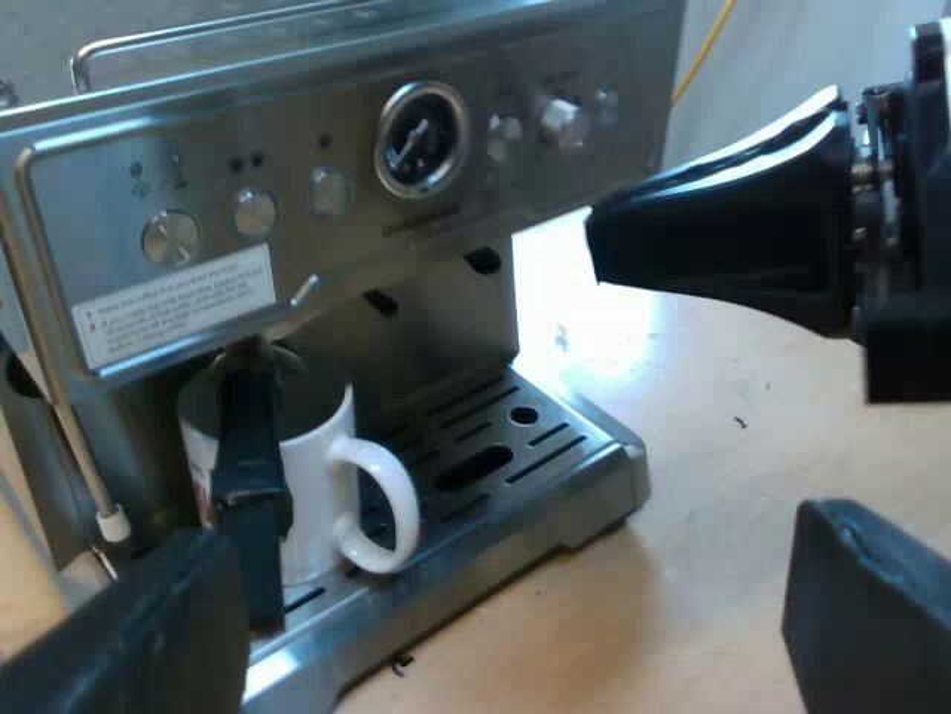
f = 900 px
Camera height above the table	16.6 inches.
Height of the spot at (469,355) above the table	2.7 inches.
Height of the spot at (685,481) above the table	0.0 inches.
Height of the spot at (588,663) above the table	0.0 inches.
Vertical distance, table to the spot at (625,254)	11.7 inches.
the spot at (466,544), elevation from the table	2.1 inches.
